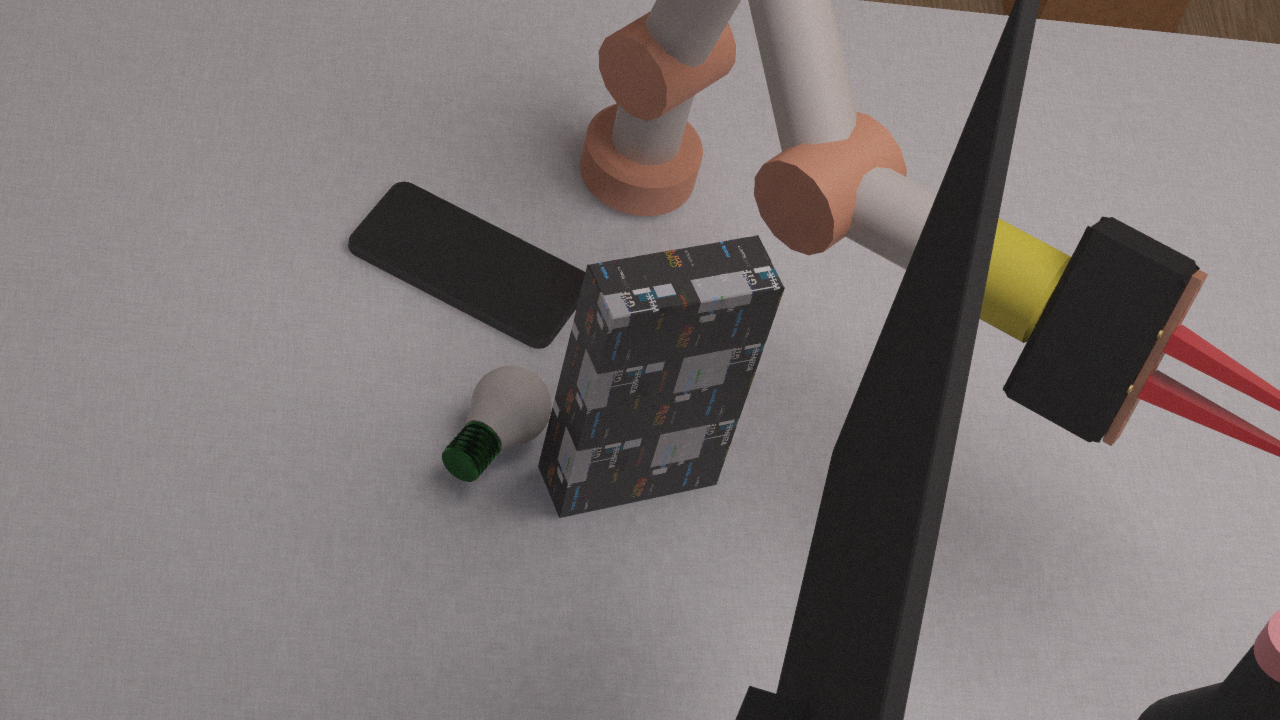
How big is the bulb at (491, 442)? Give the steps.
Actual size ≈ 7.4 cm
Opposite edges: (472, 481), (528, 370)
Apparent size = √((528 - 472)² + (481 - 370)²) = 124 px
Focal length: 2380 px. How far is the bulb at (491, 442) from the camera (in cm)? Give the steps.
Distance = focal length · actual size / apparent size = 2380 · 7.4 / 124 = 142.0 cm
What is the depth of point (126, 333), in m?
1.413
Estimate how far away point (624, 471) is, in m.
1.369
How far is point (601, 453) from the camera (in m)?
1.344
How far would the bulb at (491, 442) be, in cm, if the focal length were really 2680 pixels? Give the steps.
Distance = focal length · actual size / apparent size = 2680 · 7.4 / 124 = 159.9 cm
